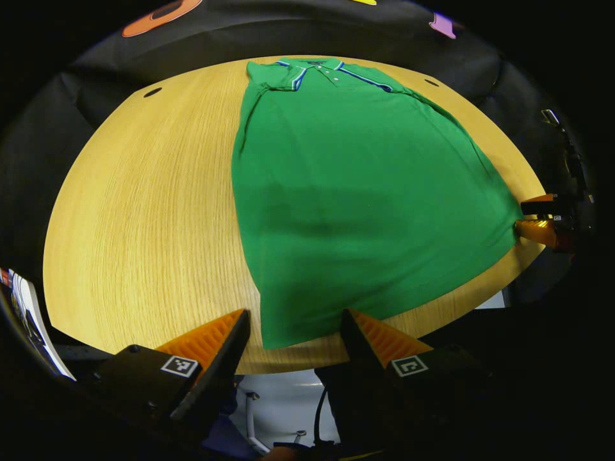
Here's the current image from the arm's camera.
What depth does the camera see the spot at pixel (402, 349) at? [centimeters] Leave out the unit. 8.1
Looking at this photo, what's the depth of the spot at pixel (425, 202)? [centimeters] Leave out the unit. 17.5
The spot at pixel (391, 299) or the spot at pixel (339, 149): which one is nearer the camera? spot at pixel (391, 299)
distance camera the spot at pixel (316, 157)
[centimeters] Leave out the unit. 18.2
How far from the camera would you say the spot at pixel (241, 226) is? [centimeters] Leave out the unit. 15.2
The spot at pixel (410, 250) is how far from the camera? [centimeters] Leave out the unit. 15.6
